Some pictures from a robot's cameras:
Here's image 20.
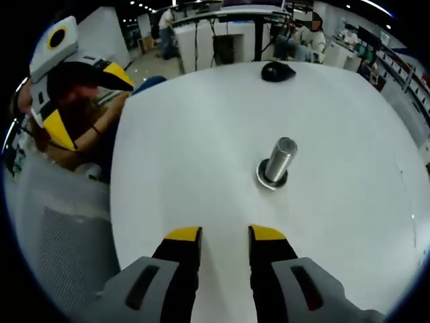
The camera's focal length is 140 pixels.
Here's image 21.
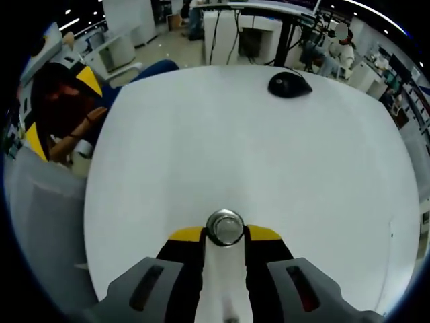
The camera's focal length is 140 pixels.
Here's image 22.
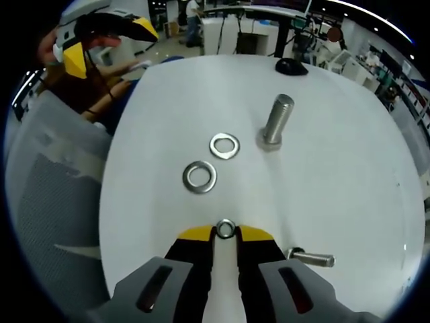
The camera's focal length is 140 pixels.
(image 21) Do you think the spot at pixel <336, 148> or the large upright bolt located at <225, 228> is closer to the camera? large upright bolt located at <225, 228>
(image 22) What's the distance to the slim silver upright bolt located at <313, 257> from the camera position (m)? 0.075
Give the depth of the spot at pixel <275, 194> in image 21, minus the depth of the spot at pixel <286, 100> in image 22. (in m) 0.046
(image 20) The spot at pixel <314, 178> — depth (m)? 0.155
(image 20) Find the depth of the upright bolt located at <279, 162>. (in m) 0.115
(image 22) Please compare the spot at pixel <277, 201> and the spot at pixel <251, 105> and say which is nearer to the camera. spot at pixel <277, 201>
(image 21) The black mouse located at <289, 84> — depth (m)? 0.209
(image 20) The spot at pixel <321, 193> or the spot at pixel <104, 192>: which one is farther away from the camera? spot at pixel <104, 192>
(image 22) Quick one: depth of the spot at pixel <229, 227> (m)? 0.124
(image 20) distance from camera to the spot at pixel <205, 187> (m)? 0.165
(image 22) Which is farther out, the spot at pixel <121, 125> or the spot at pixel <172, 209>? spot at pixel <121, 125>
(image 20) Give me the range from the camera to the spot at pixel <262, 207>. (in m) 0.146
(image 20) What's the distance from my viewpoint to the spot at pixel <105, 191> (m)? 0.189
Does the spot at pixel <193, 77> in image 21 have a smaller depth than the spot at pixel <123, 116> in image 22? No
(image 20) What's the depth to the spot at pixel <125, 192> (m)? 0.170
